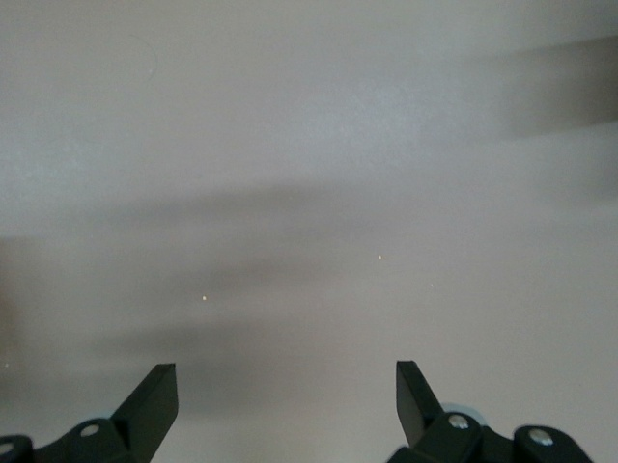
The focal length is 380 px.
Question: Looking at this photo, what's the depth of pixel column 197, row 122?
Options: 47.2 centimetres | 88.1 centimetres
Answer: 47.2 centimetres

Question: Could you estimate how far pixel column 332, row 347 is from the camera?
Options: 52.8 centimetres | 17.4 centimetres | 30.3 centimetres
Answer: 52.8 centimetres

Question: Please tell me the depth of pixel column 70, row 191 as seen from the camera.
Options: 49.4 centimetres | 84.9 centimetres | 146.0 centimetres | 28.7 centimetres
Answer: 49.4 centimetres

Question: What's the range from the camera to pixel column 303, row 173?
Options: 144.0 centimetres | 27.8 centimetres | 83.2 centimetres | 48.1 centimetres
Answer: 48.1 centimetres

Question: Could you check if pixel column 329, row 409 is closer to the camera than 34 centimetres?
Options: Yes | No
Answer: No

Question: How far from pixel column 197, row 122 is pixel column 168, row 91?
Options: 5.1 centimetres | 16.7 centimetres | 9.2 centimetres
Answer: 5.1 centimetres

